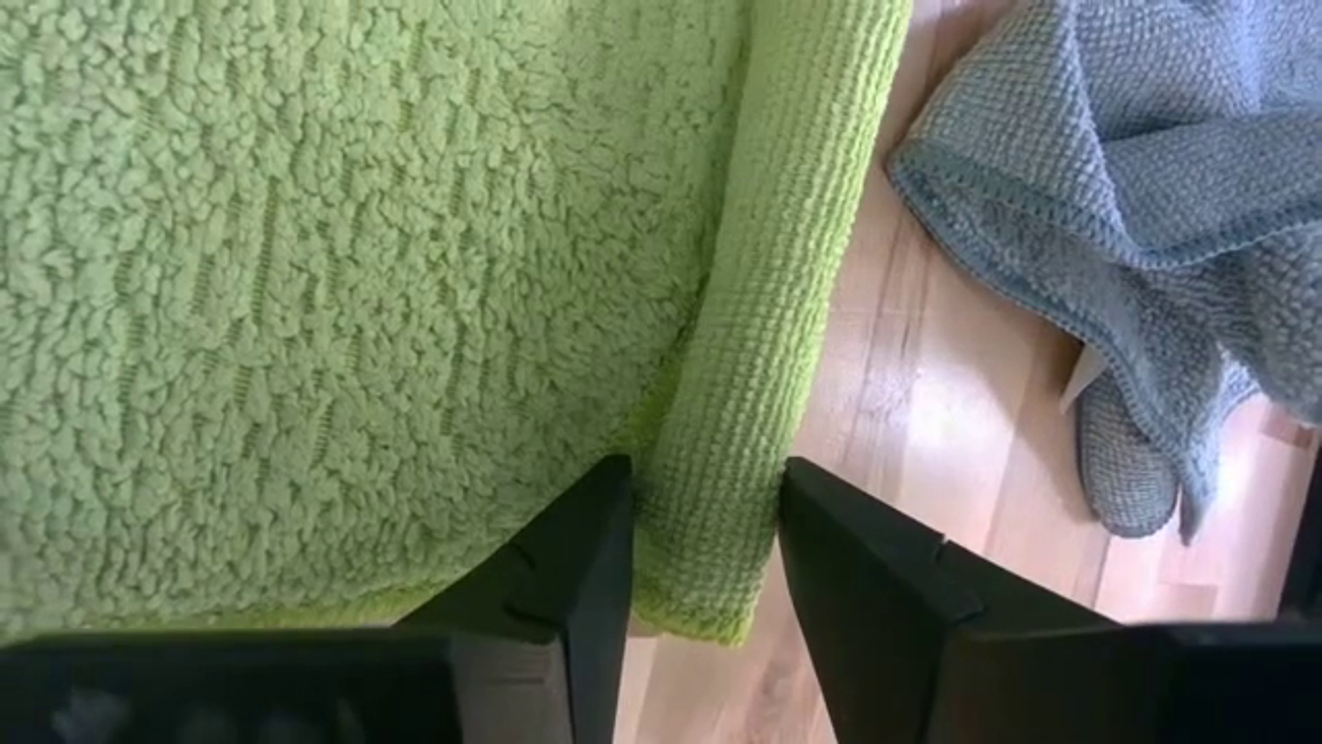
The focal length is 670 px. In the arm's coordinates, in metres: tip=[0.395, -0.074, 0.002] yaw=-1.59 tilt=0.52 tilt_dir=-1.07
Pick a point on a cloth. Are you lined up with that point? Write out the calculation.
Cloth: at (424, 236)
Spot straight below the gripper: (729, 488)
Gap right in the image ≈ -0.045 m
Gap up in the image ≈ 0.039 m
Image right, in the arm's axes = (cos(yaw), sin(yaw)) = (cos(-1.59), sin(-1.59)) = (-0.019, -1.000)
Image up, in the arm's axes = (-sin(yaw), cos(yaw)) = (1.000, -0.019)
Move = gap right × image right + gap up × image up = -0.045 × (-0.019, -1.000) + 0.039 × (1.000, -0.019) = (0.040, 0.044) m
Goal = tip + move = (0.395, -0.074) + (0.040, 0.044) = (0.435, -0.030) m
Length of the move = √(0.040² + 0.044²) = 0.059 m
Lined up (within 0.02 m)? 0.059 ≥ 0.02, so no
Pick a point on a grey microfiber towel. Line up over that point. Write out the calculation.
Grey microfiber towel: at (1163, 85)
Spot straight below the gripper: (729, 488)
Gap right in the image ≈ 0.105 m
Gap up in the image ≈ 0.076 m
Image right, in the arm's axes = (cos(yaw), sin(yaw)) = (cos(-1.59), sin(-1.59)) = (-0.019, -1.000)
Image up, in the arm's axes = (-sin(yaw), cos(yaw)) = (1.000, -0.019)
Move = gap right × image right + gap up × image up = 0.105 × (-0.019, -1.000) + 0.076 × (1.000, -0.019) = (0.074, -0.106) m
Goal = tip + move = (0.395, -0.074) + (0.074, -0.106) = (0.469, -0.180) m
Length of the move = √(0.074² + (-0.106)²) = 0.129 m
Lined up before moving (within 0.02 m)? 0.129 ≥ 0.02, so no
